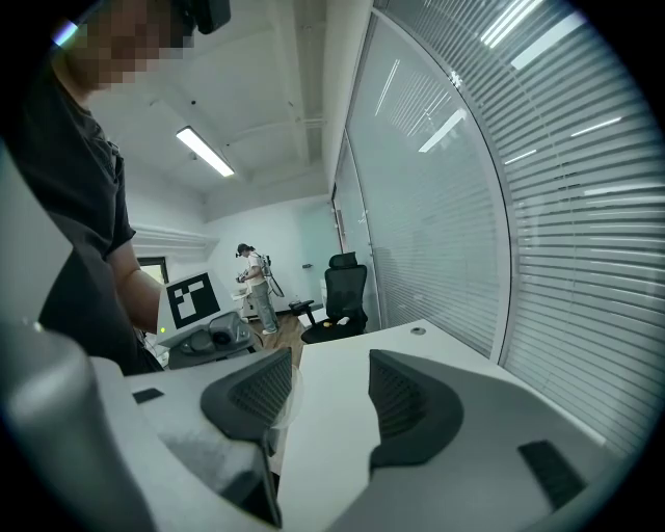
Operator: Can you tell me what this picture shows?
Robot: It shows a fisheye view of a white office-like room, with two dark ribbed gripper fingers in front of a white table and two people in the room.
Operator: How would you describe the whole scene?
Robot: A gripper with dark ribbed fingers is held over a white table beside a glass partition with blinds. A person in a dark shirt is close by on the left, near a black-and-white square marker, while another person in a light top and cap stands further back. A black office chair sits near the table, and a bright strip light hangs on the white ceiling.
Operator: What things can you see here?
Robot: I can see two people, a black office chair, a white table, a black-and-white marker, gripper fingers, a glass partition, blinds and ceiling lights.
Operator: Compute the depth of the surface at x=357, y=247 in camera coordinates. Answer in centimeters. Number only.
Robot: 176
Operator: Does the person located at x=255, y=287 appear deeper in the image than the surface at x=389, y=346? Write 1 for yes and 0 for no.
Robot: 1
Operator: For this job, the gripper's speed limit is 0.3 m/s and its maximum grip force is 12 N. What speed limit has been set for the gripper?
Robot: The gripper's speed limit is 0.3 m/s.
Operator: Which one is closer to the lens, the surface at x=188, y=238 or the surface at x=335, y=353, in this image?
Robot: surface at x=335, y=353
Operator: Depth-wise, which is further back, the surface at x=428, y=166 or the surface at x=348, y=214?
Robot: surface at x=348, y=214
